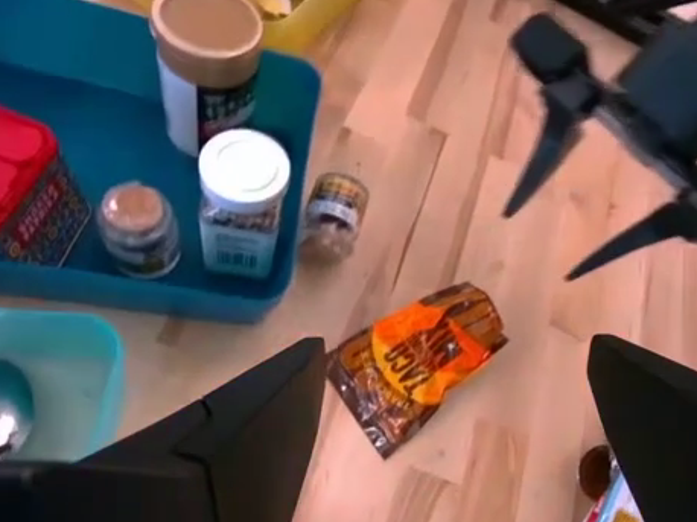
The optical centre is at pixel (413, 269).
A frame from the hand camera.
(1) Taking the camera as the origin, where is the white-capped jar? Express it as x, y, z in mm along x right, y up, z backward.
Solution: (-86, 36, -244)
